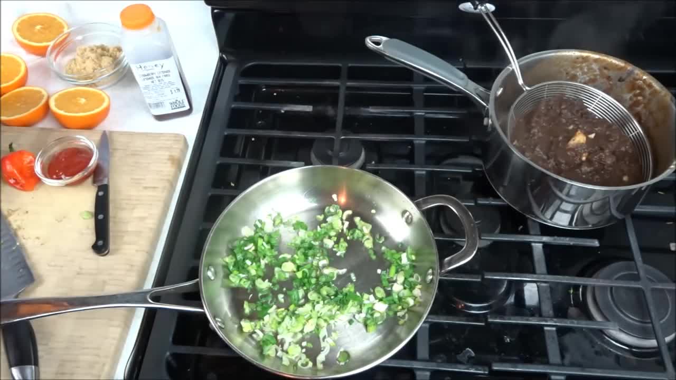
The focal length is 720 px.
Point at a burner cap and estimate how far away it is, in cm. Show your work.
Position in the image: (481, 295)
Opposite edges: (453, 300), (512, 290)
Span in the image = sqrt((512 - 453)^2 + (300 - 290)^2) = 60 px
Real span: about 7.2 cm
Distance from the camera = focal length * real span / span in the image = 720 * 7.2 / 60 = 86.4 cm
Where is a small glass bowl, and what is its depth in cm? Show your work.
Position in the image: (86, 39)
Opposite edges: (47, 49), (125, 58)
Span in the image = sqrt((125 - 47)^2 + (58 - 49)^2) = 79 px
Real span: about 11.8 cm
Distance from the camera = focal length * real span / span in the image = 720 * 11.8 / 79 = 107.5 cm
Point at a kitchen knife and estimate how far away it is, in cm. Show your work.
Position in the image: (102, 199)
Opposite edges: (101, 255), (103, 132)
Span in the image = sqrt((103 - 101)^2 + (255 - 132)^2) = 123 px
Real span: about 15.7 cm
Distance from the camera = focal length * real span / span in the image = 720 * 15.7 / 123 = 91.9 cm
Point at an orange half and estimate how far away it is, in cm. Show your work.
Position in the image: (80, 107)
Opposite edges: (49, 107), (110, 107)
Span in the image = 110 - 49 = 61 px
Real span: about 8.3 cm
Distance from the camera = focal length * real span / span in the image = 720 * 8.3 / 61 = 98.0 cm
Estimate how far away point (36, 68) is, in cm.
107.1
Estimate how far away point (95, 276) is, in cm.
86.9
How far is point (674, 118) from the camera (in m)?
0.899
